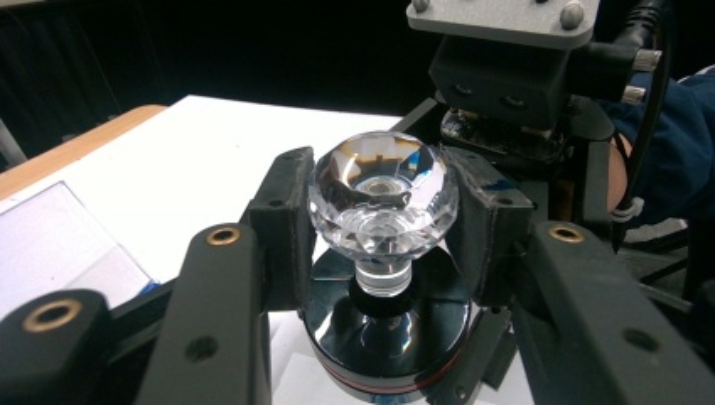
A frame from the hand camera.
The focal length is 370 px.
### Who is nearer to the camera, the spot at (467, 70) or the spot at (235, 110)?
Closer: the spot at (467, 70)

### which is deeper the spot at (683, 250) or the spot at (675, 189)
It's the spot at (683, 250).

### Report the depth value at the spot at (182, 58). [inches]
The spot at (182, 58) sits about 49 inches away.

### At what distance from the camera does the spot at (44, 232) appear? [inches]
Around 8 inches.

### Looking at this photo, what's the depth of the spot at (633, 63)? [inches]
Roughly 4 inches.

